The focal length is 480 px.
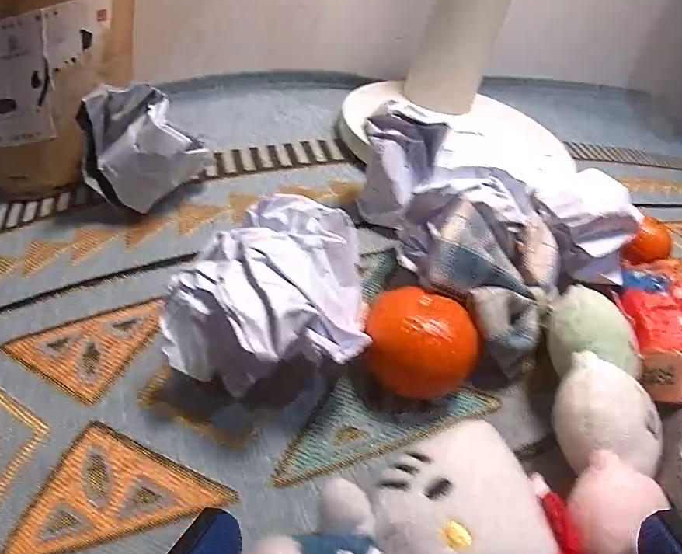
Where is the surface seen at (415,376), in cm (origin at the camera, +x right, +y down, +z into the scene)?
(2.3, 3.2, 14.8)

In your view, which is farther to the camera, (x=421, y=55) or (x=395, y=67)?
(x=395, y=67)

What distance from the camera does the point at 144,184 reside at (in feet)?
0.675

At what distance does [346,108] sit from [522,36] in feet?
0.662

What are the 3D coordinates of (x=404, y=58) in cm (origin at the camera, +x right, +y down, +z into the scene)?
(4.2, -17.9, 35.8)

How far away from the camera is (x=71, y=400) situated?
0.148m

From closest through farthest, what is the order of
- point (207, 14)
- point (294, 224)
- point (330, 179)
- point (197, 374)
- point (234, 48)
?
point (197, 374) → point (294, 224) → point (330, 179) → point (207, 14) → point (234, 48)

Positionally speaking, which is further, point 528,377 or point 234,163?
point 234,163

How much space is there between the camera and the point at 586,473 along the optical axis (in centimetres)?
11.8

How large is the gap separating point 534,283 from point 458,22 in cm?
18.8

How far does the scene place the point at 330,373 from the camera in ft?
0.554

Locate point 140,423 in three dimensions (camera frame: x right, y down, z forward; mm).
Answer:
(-69, 45, 146)

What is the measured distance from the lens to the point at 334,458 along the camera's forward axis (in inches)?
5.69

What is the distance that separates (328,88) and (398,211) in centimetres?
17.7

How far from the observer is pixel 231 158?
0.267m

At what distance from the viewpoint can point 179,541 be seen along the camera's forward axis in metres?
0.088

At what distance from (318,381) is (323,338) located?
35 mm

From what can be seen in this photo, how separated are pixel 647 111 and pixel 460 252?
1.535 feet

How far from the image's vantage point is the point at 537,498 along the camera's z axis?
0.104 meters

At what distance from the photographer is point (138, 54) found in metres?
0.283

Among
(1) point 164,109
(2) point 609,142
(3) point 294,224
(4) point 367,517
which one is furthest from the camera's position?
(2) point 609,142

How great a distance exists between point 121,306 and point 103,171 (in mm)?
68

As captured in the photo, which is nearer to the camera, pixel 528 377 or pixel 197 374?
pixel 197 374
